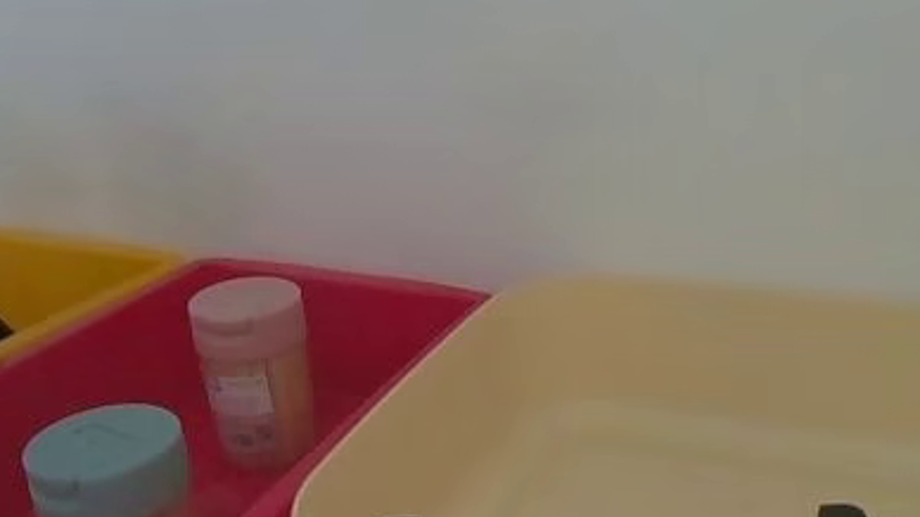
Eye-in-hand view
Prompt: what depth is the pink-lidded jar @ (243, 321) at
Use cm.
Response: 40.2

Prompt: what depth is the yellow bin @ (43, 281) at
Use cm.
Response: 53.1

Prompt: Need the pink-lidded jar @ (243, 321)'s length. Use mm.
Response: 89

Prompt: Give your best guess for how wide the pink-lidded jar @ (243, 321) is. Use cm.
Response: 4.5

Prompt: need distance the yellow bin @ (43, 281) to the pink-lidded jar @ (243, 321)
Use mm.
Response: 209

